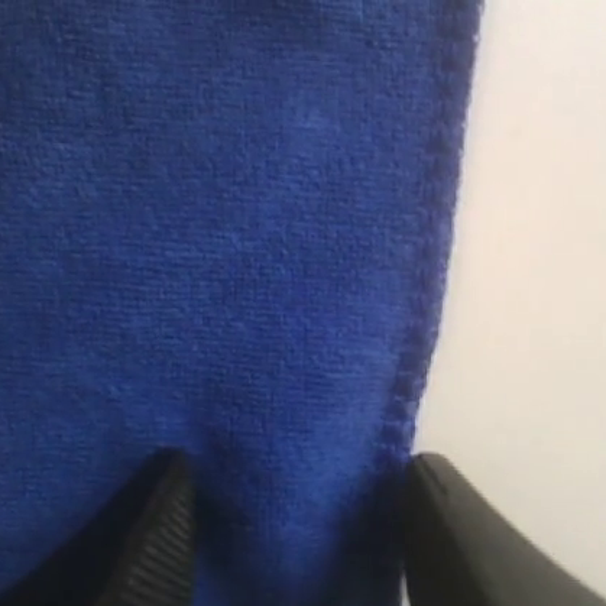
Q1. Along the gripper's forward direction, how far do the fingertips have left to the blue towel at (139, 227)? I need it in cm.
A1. 1.3

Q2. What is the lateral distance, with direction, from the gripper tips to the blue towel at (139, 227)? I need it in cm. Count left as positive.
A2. 2.5

